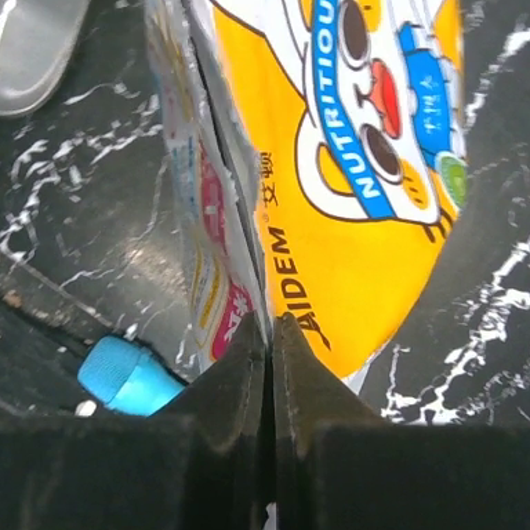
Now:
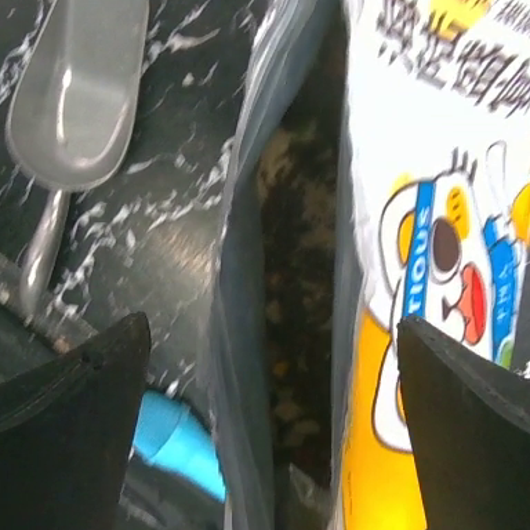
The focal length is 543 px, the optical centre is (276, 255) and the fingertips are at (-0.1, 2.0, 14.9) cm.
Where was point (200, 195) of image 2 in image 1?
[143, 123]
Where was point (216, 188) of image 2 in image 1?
[158, 116]
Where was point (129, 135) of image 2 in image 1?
[64, 61]
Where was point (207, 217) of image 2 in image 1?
[154, 145]
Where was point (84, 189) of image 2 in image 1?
[11, 116]
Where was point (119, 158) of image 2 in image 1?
[52, 82]
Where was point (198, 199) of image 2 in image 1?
[141, 128]
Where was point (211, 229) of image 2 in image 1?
[159, 158]
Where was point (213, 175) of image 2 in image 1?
[154, 103]
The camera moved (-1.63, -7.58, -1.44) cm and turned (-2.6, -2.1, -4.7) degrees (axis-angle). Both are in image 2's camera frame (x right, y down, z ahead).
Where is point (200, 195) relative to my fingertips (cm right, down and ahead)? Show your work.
Same point in image 1: (143, 123)
Lens distortion: small
With the camera's turn undone = (143, 123) rotated by (2.6, 2.1, 4.7) degrees = (175, 88)
Parallax in y = 88 − 195 = -107 px
Pixels from centre = 88 − 255 = -167 px
Depth = (focal length × move down − pixels from centre × move ahead) / parallax = (543 × (-7.58) − (-167) × (-1.44)) / (-107) = (-4115.94 − 240.48) / (-107) = -4356.42 / (-107) = 40.7 cm
Right of the camera = (x − centre x) × depth / focal length = (200 − 276) × 40.7 / 543 = -5.7 cm
Down from the camera = (y − centre y) × depth / focal length = (195 − 255) × 40.7 / 543 = -4.5 cm
From the fingertips = (right, down, depth) − fingertips = (-5.7, -4.5, 40.7) − (-0.1, 2.0, 14.9) = (-5.6, -6.5, 25.8) cm
If I closed now, would that point be between the fingertips? no
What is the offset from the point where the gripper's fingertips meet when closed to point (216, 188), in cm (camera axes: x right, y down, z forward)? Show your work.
Same point in image 1: (158, 116)
Lens distortion: small
With the camera's turn undone = (158, 116) rotated by (2.6, 2.1, 4.7) degrees = (190, 82)
Parallax in y = 82 − 188 = -106 px
Pixels from centre = 82 − 255 = -173 px
Depth = (focal length × move down − pixels from centre × move ahead) / parallax = (543 × (-7.58) − (-173) × (-1.44)) / (-106) = (-4115.94 − 249.12) / (-106) = -4365.06 / (-106) = 41.2 cm
Right of the camera = (x − centre x) × depth / focal length = (216 − 276) × 41.2 / 543 = -4.6 cm
Down from the camera = (y − centre y) × depth / focal length = (188 − 255) × 41.2 / 543 = -5.1 cm
From the fingertips = (right, down, depth) − fingertips = (-4.6, -5.1, 41.2) − (-0.1, 2.0, 14.9) = (-4.5, -7.1, 26.3) cm
If I closed now, would that point be between the fingertips? no
